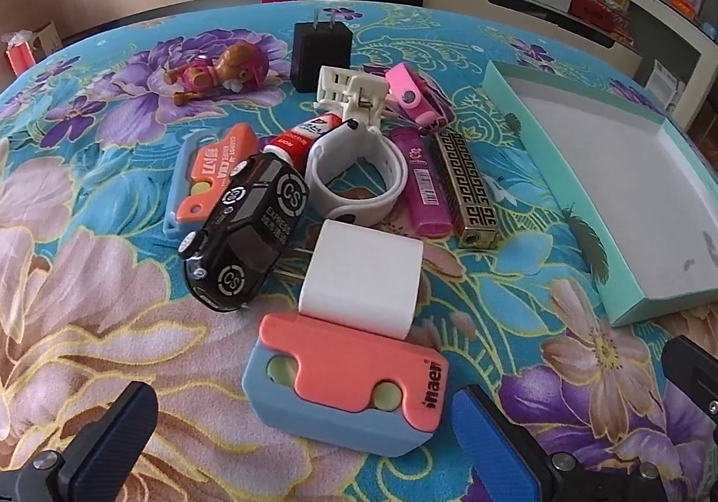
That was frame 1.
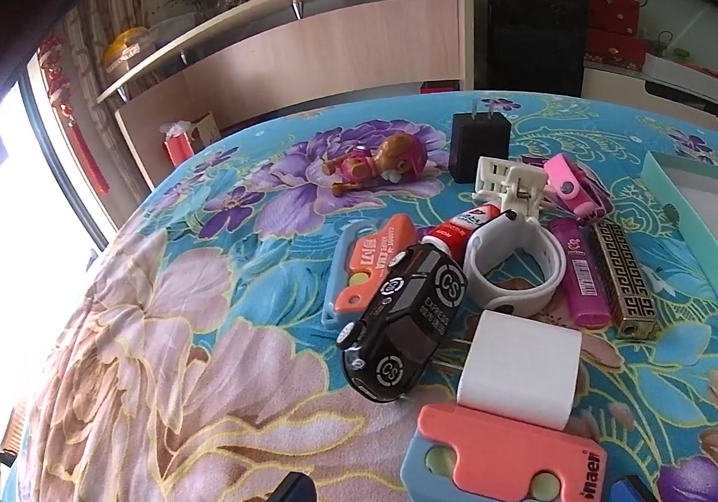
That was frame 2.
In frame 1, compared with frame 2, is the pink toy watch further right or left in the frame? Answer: Left.
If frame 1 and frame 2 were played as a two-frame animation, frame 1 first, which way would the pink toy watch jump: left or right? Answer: Right.
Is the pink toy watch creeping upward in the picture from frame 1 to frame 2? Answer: No.
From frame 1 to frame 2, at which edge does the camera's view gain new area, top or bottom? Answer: Top.
